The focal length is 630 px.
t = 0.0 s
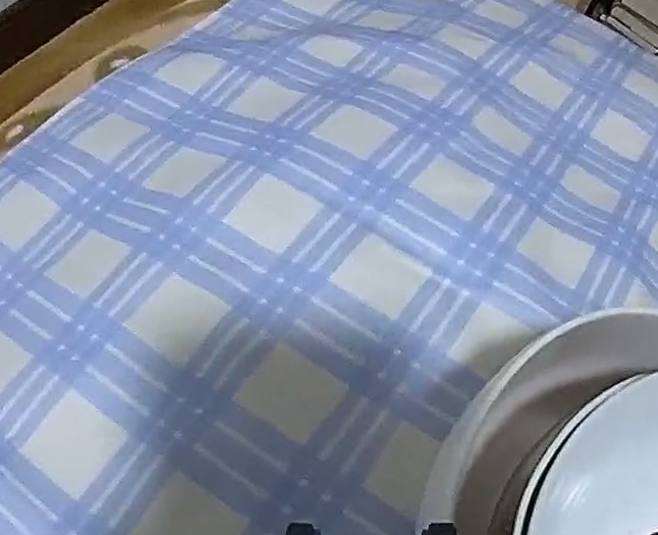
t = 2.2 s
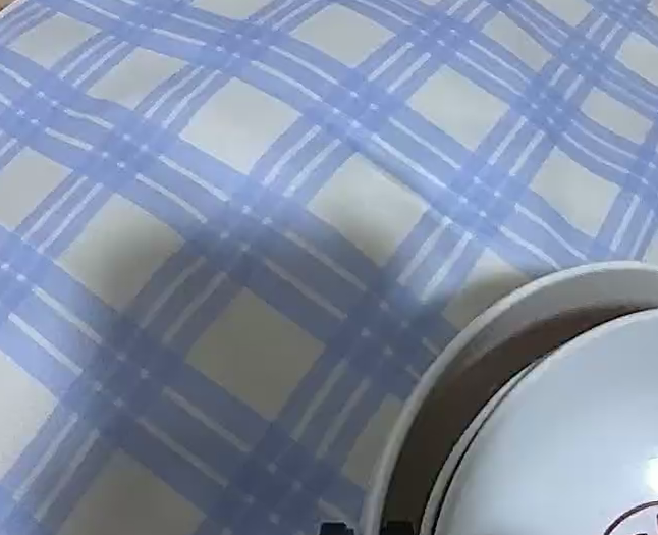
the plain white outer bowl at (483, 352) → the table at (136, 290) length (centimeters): 10
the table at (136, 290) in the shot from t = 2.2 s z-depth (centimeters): 17
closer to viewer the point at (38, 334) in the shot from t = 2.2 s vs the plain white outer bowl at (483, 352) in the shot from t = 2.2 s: plain white outer bowl at (483, 352) in the shot from t = 2.2 s
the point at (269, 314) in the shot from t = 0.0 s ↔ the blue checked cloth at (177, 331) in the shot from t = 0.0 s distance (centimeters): 3
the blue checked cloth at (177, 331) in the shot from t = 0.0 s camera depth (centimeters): 22
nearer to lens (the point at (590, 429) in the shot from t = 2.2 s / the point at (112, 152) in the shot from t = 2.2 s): point at (590, 429) in the shot from t = 2.2 s
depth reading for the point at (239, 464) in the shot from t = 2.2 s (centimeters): 15
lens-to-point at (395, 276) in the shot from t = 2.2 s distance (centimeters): 18
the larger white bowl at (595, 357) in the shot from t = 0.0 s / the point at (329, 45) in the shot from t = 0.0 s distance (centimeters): 23
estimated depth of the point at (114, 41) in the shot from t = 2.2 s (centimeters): 23
